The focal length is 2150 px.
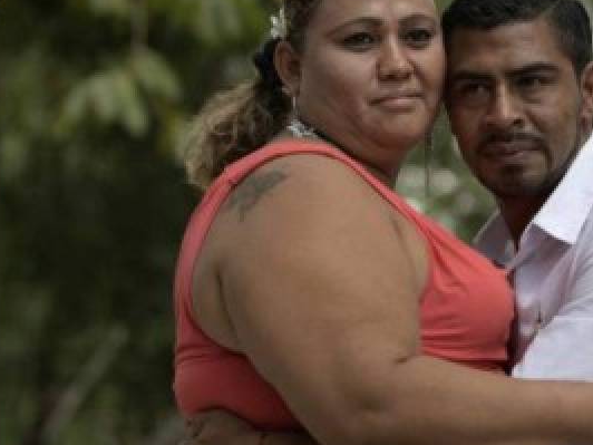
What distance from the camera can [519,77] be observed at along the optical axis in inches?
146

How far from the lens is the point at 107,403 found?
16369 mm

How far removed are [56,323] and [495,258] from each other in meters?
11.0

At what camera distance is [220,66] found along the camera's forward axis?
10.8 metres

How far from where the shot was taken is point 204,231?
3.27 metres

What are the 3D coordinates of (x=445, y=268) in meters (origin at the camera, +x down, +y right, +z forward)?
(0.07, 0.23, 3.33)

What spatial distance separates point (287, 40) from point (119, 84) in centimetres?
455

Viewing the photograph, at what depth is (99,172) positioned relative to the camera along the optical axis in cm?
1327

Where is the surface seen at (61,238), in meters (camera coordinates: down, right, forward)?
(0.10, -1.52, 13.92)

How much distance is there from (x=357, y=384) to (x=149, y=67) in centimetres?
528

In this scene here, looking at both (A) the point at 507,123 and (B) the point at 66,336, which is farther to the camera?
(B) the point at 66,336

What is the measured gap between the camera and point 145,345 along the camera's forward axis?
561 inches

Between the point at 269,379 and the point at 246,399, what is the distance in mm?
188

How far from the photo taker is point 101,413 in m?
18.0

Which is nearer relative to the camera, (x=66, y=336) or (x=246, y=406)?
(x=246, y=406)

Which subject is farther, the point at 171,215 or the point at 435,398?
the point at 171,215

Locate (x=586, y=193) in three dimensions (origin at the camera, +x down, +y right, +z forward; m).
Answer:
(-0.05, 0.49, 3.60)

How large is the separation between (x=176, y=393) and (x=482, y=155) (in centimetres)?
69

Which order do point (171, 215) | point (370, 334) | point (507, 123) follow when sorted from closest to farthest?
1. point (370, 334)
2. point (507, 123)
3. point (171, 215)

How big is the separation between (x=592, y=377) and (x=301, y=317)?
55 cm

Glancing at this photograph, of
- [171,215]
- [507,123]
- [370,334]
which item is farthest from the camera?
[171,215]

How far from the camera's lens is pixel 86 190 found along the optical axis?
13.7 meters

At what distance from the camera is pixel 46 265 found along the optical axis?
14.2m
